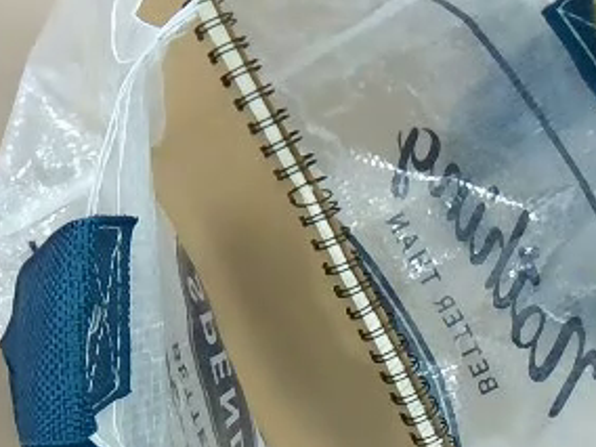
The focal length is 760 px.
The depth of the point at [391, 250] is 304 mm.
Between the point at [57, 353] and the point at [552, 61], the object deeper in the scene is the point at [552, 61].
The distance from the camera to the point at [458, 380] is 305 mm.
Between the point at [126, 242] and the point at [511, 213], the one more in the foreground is the point at [126, 242].
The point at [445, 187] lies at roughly 299 mm from the camera.
